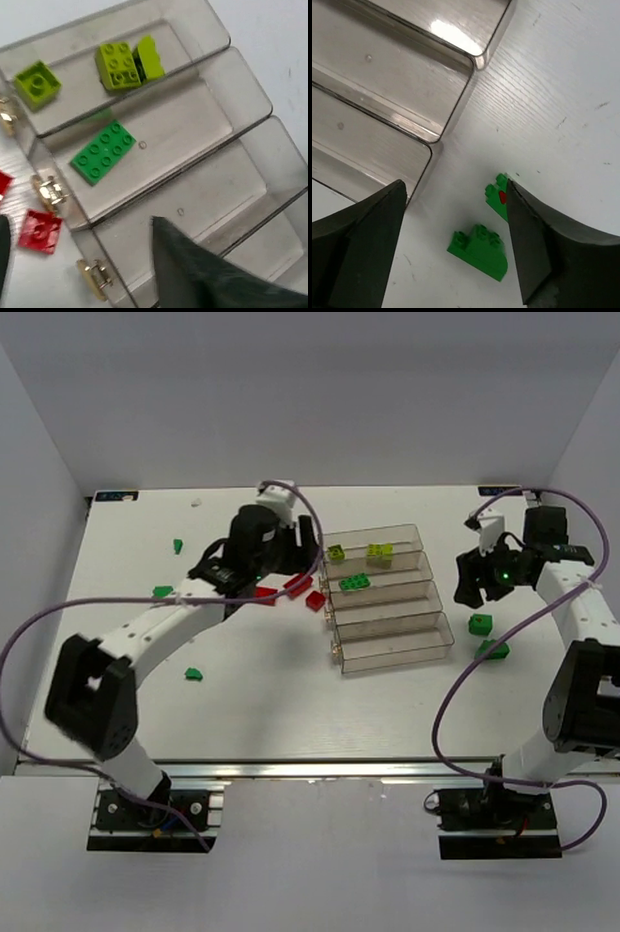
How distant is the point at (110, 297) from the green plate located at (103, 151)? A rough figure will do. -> 133 millimeters
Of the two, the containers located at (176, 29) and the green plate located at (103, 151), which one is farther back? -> The containers
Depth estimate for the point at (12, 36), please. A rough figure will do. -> 355 millimeters
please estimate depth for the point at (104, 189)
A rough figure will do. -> 352 millimeters
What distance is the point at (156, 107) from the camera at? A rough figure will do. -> 403 millimeters
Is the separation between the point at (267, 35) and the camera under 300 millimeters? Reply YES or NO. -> NO
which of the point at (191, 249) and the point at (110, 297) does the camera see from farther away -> The point at (110, 297)
